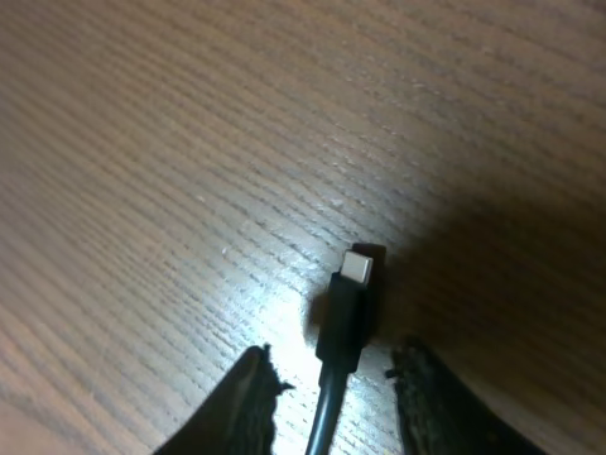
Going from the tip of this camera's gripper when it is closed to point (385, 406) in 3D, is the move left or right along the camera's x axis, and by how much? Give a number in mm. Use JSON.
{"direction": "right", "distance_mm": 18}

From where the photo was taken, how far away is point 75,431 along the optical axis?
14.7 cm

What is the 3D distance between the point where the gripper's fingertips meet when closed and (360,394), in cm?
2.0

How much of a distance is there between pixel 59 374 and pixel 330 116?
129mm

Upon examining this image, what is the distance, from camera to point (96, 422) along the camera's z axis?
14.3cm

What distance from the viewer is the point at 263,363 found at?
8.9cm

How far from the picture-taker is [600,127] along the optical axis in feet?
0.27

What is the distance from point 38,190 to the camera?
0.14 meters

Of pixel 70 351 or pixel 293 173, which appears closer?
pixel 293 173

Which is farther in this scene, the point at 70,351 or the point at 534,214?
the point at 70,351

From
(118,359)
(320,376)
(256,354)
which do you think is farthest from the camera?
(118,359)

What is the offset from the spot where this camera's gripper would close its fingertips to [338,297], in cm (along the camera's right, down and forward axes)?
(0.5, -1.7, 0.8)

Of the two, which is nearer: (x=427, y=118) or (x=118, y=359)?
(x=427, y=118)

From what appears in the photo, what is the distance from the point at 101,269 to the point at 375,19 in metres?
0.11

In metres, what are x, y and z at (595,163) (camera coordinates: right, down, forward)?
(0.062, -0.013, 0.083)

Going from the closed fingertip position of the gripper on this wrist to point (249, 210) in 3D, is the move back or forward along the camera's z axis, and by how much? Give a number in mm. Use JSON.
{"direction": "forward", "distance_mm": 18}

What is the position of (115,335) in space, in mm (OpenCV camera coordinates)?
(-61, 35, 135)

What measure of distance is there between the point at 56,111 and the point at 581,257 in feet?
0.50

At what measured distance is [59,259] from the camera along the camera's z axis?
0.14 metres

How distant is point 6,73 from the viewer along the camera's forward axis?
138 millimetres

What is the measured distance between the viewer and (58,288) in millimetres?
141

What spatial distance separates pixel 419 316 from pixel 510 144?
4.5 cm

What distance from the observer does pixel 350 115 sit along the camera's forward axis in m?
0.10

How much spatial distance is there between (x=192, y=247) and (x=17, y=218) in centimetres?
7.1

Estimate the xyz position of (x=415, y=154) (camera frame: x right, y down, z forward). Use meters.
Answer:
(0.027, -0.017, 0.096)

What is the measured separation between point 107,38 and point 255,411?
0.366ft

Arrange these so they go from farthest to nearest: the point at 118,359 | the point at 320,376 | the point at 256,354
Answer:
1. the point at 118,359
2. the point at 320,376
3. the point at 256,354
